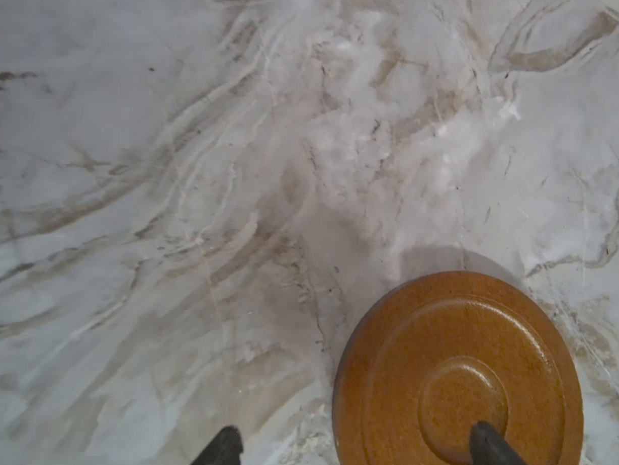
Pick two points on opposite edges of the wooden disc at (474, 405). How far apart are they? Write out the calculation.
Real span ≈ 11.0 cm
Edge pixels: (332, 405), (582, 405)
Apparent span = 582 − 332 = 250 px
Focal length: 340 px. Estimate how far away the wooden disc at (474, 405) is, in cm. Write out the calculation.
Depth = focal length × real span ÷ apparent span = 340 × 11.0 ÷ 250 = 15.0 cm
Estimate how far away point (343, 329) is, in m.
0.146
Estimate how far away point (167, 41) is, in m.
0.152
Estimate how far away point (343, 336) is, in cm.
14.6
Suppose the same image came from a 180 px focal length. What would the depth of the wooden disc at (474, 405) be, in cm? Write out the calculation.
Depth = focal length × real span ÷ apparent span = 180 × 11.0 ÷ 250 = 7.9 cm
